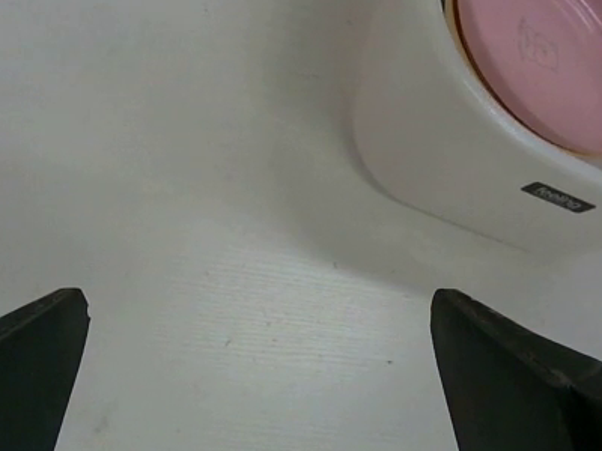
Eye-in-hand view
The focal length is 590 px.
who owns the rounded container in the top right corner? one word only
unknown
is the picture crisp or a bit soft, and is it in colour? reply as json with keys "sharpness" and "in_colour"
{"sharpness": "a bit soft", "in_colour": true}
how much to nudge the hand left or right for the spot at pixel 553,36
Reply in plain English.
Should be 21.9 centimetres to the right.
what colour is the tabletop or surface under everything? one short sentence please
the surface is a pale greyish white.
